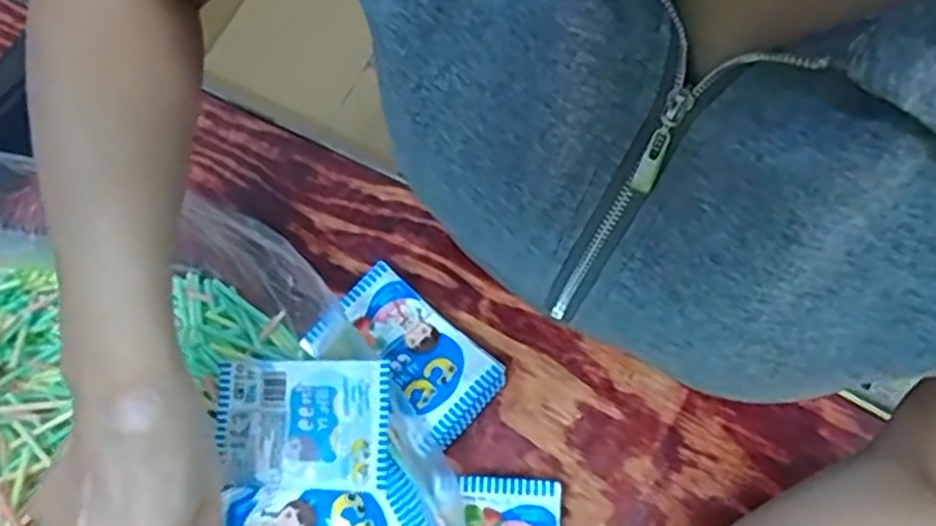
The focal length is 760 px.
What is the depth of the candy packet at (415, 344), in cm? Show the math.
Edge pixels: (339, 301), (475, 419)
Physical size ≈ 10.6 cm
Apparent size = √((475 - 339)² + (419 - 301)²) = 180 px
Depth = focal length × physical size / apparent size = 760 × 10.6 / 180 = 44.8 cm
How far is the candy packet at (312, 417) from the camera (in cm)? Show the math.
Edge pixels: (215, 424), (389, 424)
Physical size ≈ 9.2 cm
Apparent size = 389 - 215 = 174 px
Depth = focal length × physical size / apparent size = 760 × 9.2 / 174 = 40.2 cm
